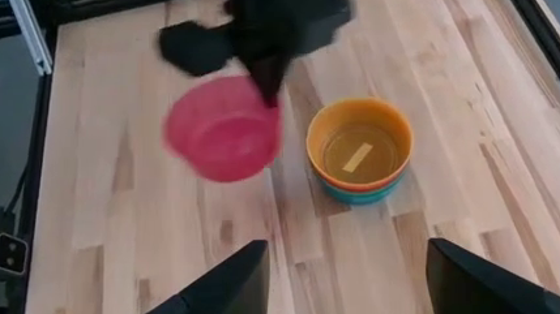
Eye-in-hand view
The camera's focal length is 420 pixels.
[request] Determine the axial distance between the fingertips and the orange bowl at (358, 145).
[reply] 433 millimeters.
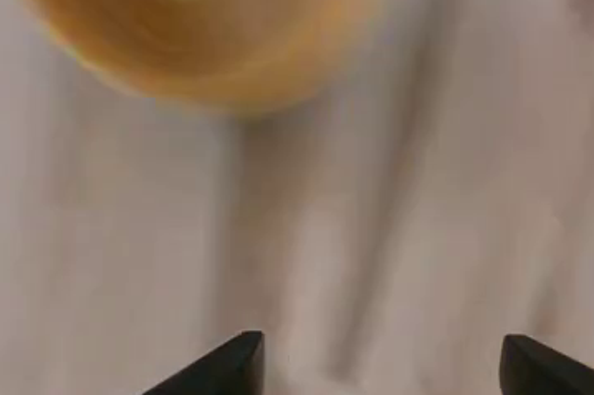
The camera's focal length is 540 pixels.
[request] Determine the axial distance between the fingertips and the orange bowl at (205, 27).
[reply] 150 millimeters.
